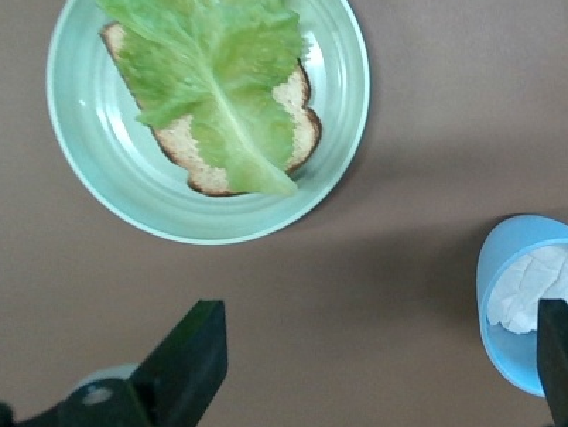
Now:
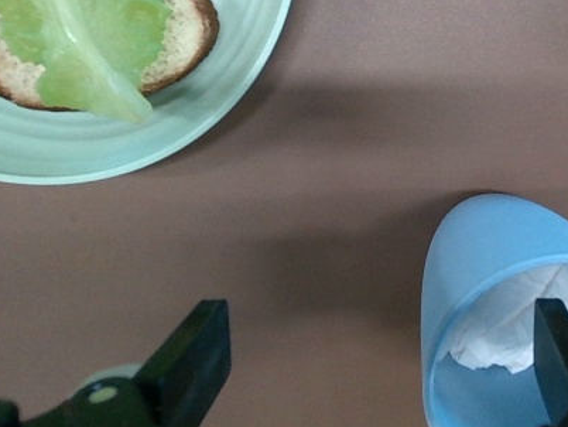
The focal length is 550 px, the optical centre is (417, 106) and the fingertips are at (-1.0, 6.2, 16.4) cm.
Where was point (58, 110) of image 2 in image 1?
[233, 195]
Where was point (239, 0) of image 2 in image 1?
[332, 109]
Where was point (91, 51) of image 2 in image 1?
[259, 156]
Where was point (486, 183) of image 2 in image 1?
[513, 208]
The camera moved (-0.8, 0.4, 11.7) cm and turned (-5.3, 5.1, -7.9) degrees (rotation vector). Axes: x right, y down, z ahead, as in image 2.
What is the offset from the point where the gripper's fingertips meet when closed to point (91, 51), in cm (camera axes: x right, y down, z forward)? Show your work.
Match in image 1: (259, 156)
Lens distortion: small
With the camera's turn undone = (259, 156) rotated by (5.3, -5.1, 7.9) degrees = (203, 80)
Disparity in x = 203 - 91 = 112 px
Pixels from centre = 203 - 417 = -214 px
Depth = (focal length · move right - pixels from centre · move ahead) / disparity = (550 · (-0.8) - (-214) · 11.7) / 112 = (-440 - (-2503.8)) / 112 = 2063.8 / 112 = 18.4 cm
Right of the camera = (x - centre x) · depth / focal length = (91 - 417) · 18.4 / 550 = -10.9 cm
Down from the camera = (y - centre y) · depth / focal length = (51 - 106) · 18.4 / 550 = -1.8 cm
Offset = (right, down, depth) - fingertips = (-10.9, -1.8, 18.4) - (-1.0, 6.2, 16.4) = (-9.9, -8.0, 2.0) cm
Would the fingertips close on that exact spot? no
